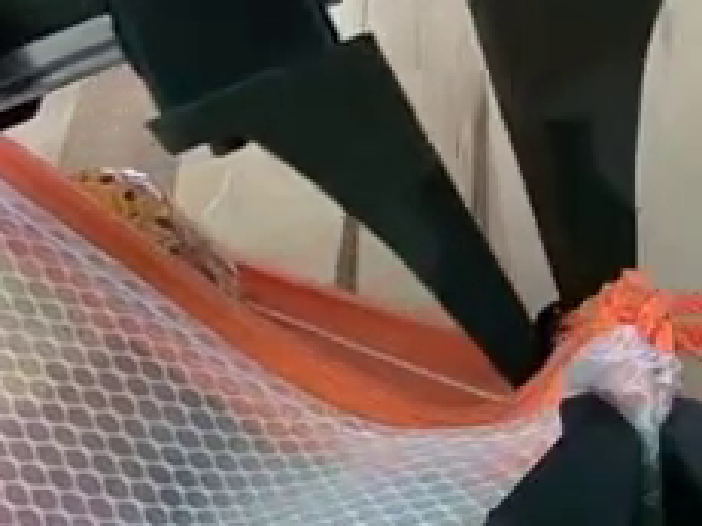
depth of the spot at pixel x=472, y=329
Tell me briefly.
6.2 inches or so.
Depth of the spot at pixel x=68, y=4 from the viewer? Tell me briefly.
Estimated at 5.7 inches.
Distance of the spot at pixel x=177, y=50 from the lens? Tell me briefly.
About 5.5 inches from the camera.
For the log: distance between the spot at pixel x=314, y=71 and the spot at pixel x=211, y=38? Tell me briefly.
Somewhere around 0.6 inches.
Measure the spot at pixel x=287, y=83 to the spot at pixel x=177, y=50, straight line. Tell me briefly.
~0.6 inches
